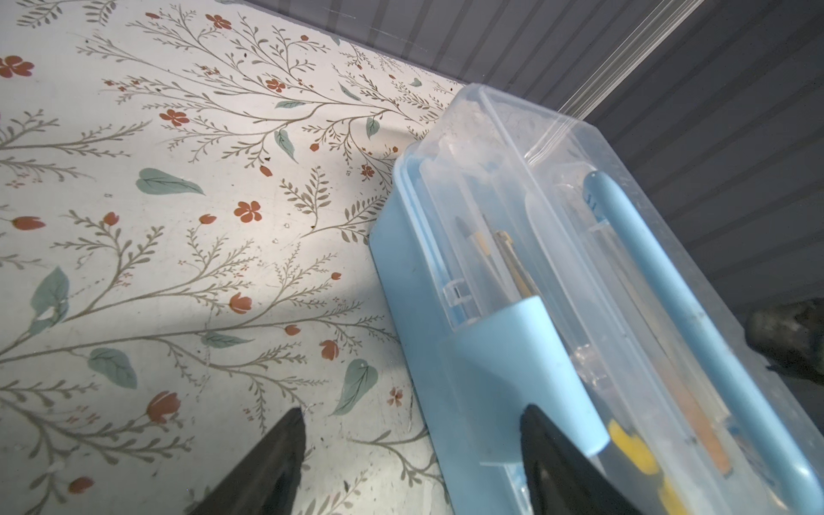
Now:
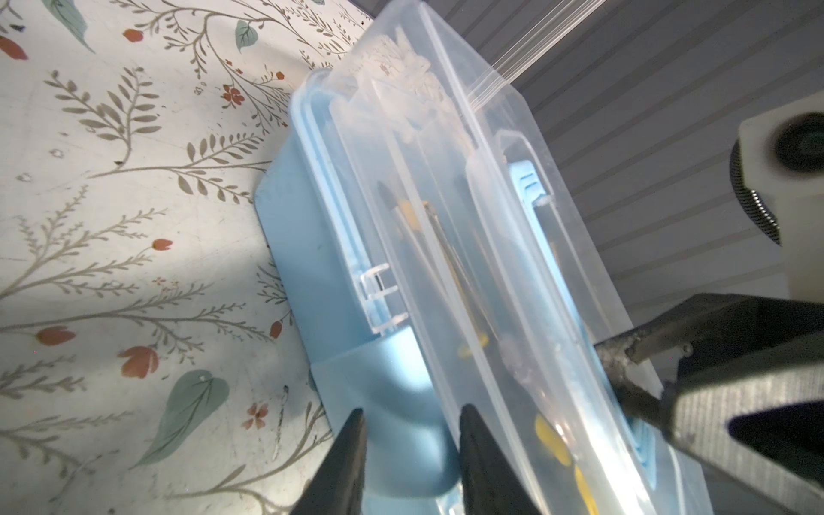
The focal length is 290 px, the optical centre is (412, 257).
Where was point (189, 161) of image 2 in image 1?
[346, 220]
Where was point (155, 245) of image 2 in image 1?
[332, 276]
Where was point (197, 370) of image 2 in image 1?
[359, 359]
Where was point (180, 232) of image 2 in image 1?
[345, 267]
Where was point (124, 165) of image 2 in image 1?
[315, 228]
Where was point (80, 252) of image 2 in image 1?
[299, 282]
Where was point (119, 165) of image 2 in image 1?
[313, 228]
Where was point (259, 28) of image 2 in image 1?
[380, 119]
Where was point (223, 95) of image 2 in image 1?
[362, 173]
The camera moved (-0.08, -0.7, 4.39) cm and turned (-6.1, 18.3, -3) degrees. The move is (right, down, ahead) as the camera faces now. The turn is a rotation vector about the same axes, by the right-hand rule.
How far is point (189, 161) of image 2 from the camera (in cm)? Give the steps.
Match in image 1: (346, 220)
Lens distortion: small
Corrected for the turn = (346, 220) rotated by (6.1, -18.3, 3) degrees = (237, 174)
Parallax in x = 237 - 189 = 48 px
Pixels from centre = 237 - 412 = -175 px
Depth = (focal length × move right - pixels from centre × move ahead) / parallax = (290 × (-0.08) - (-175) × 4.39) / 48 = (-23.2 - (-768.25)) / 48 = 745.05 / 48 = 15.5 cm
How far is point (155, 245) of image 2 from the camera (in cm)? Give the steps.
Match in image 1: (332, 276)
Lens distortion: small
Corrected for the turn = (332, 276) rotated by (6.1, -18.3, 3) degrees = (218, 238)
Parallax in x = 218 - 155 = 63 px
Pixels from centre = 218 - 412 = -194 px
Depth = (focal length × move right - pixels from centre × move ahead) / parallax = (290 × (-0.08) - (-194) × 4.39) / 63 = (-23.2 - (-851.66)) / 63 = 828.46 / 63 = 13.2 cm
